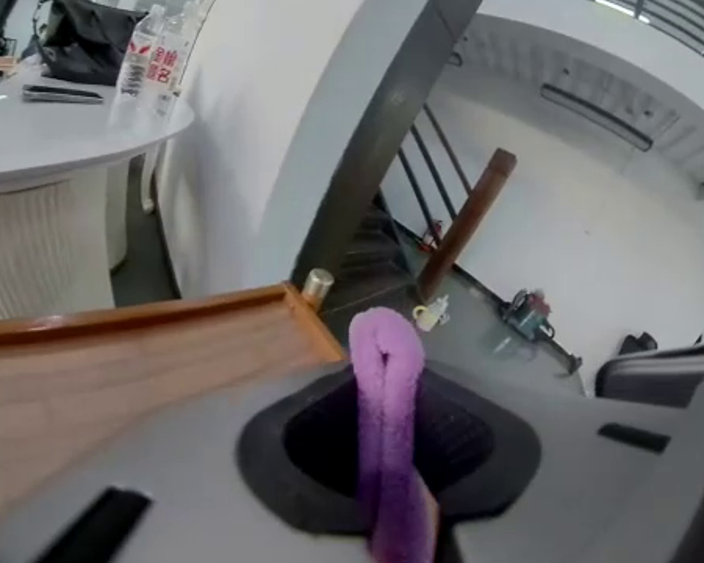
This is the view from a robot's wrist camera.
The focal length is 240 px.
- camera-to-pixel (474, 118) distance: 2.03 meters.
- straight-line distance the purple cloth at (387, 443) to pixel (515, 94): 3.13 meters.
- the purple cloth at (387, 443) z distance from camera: 0.10 meters.
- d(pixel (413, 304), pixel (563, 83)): 2.52 meters.
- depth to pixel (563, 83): 1.19 meters.
